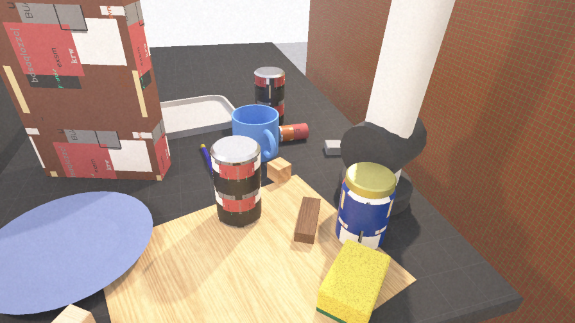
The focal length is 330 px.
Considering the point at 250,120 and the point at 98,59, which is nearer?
the point at 98,59

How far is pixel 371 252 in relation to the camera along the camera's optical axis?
1.315 ft

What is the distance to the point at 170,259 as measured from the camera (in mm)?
431

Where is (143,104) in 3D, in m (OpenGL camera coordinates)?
(-0.215, 0.085, -0.495)

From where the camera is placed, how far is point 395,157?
44.8 cm

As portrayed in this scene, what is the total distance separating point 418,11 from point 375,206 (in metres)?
0.228

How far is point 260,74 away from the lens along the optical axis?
2.246 feet

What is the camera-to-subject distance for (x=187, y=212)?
509 millimetres

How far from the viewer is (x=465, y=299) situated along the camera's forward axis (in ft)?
1.303

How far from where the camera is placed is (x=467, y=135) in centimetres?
65.8

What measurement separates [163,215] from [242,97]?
465mm

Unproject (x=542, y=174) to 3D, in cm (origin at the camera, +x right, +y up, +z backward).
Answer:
(40.3, -2.1, -52.3)

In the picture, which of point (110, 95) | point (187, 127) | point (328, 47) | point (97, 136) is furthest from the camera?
point (328, 47)

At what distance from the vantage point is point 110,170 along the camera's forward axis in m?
0.563

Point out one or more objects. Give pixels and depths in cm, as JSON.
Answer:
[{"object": "jar", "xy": [366, 204], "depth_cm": 40.1}, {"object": "battery", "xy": [293, 132], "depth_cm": 68.3}, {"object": "block", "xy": [307, 220], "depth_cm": 47.4}, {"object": "can", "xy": [237, 181], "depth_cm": 43.0}]

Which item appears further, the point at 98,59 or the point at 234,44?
the point at 234,44

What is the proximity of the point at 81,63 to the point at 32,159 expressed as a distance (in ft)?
0.905

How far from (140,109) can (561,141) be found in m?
0.627
